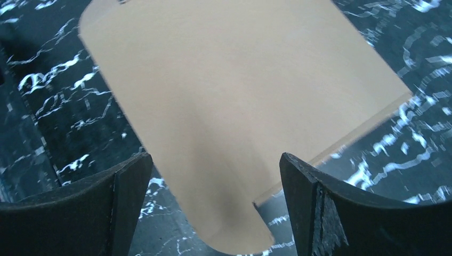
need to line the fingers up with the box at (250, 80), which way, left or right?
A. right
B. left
A
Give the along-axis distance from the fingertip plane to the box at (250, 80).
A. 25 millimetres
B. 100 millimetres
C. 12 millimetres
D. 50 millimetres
B
